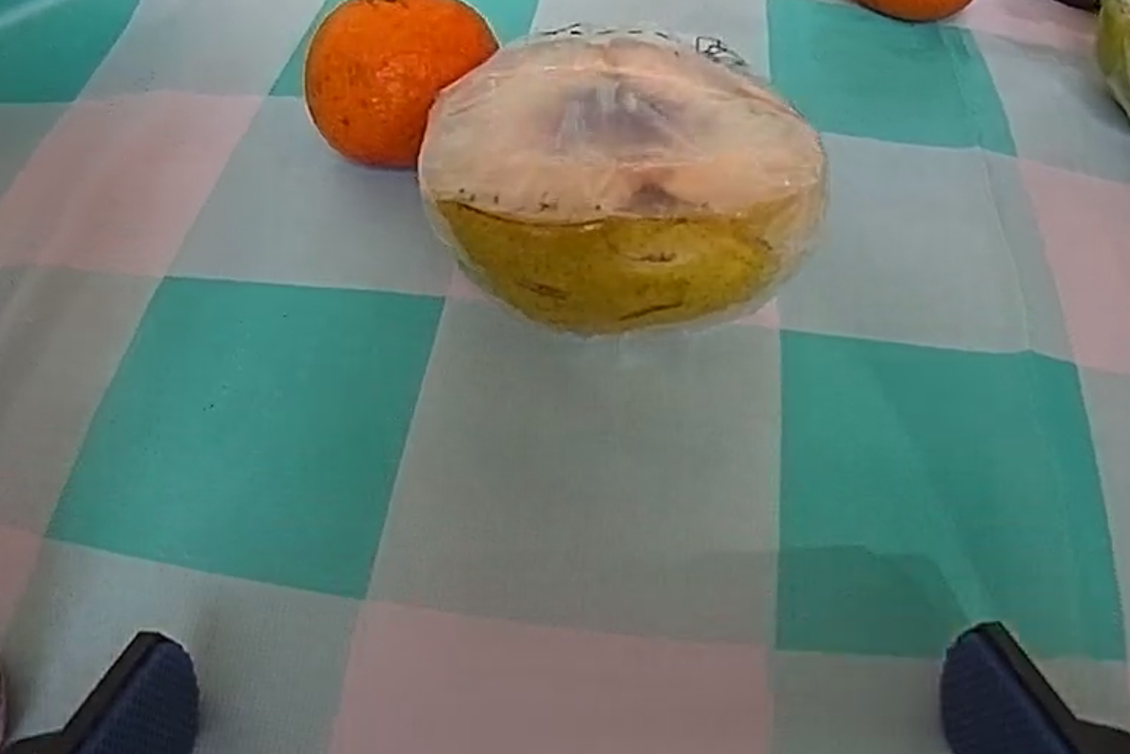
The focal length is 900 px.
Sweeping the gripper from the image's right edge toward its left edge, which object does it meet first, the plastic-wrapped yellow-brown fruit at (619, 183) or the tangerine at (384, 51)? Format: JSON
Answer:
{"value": "the plastic-wrapped yellow-brown fruit"}
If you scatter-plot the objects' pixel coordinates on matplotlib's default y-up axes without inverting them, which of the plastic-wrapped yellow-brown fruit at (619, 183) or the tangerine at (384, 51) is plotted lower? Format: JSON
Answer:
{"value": "the tangerine"}
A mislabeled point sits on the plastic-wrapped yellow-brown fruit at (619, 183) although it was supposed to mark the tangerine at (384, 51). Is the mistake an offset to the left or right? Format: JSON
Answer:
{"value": "right"}
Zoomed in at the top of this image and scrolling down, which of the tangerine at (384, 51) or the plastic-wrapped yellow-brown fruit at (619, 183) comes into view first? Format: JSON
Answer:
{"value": "the tangerine"}
